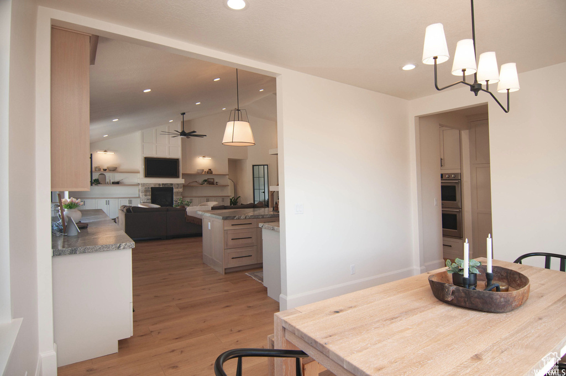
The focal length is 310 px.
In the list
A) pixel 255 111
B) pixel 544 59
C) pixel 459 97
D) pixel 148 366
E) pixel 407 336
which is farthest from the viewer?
pixel 255 111

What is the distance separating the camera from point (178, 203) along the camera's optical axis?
419 inches

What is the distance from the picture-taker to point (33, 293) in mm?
1746

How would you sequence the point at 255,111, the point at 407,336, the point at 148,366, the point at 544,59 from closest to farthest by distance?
the point at 407,336, the point at 148,366, the point at 544,59, the point at 255,111

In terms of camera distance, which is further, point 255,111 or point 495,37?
point 255,111

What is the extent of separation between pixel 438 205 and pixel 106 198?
32.4ft

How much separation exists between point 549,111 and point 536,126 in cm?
16

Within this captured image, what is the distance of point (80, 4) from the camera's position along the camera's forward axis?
1922 millimetres

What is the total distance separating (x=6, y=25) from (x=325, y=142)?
8.48 ft

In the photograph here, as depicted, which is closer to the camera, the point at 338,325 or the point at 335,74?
the point at 338,325

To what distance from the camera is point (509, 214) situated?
3254 mm

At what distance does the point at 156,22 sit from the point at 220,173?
396 inches

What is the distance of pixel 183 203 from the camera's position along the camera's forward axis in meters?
10.8

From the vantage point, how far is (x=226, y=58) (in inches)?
105

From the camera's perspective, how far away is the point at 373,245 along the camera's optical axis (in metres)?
3.73

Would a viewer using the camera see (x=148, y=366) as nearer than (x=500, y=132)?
Yes

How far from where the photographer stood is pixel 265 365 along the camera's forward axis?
2.16 metres

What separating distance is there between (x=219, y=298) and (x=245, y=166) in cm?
938

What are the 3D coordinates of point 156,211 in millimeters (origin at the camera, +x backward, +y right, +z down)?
(-7188, -2957, 548)

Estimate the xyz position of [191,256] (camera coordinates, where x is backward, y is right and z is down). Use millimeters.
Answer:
(-5617, -1667, 1244)

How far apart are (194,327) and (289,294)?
0.90 m

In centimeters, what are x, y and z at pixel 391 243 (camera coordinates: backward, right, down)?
(-392, 137, 71)

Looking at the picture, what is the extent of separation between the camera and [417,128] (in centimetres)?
418
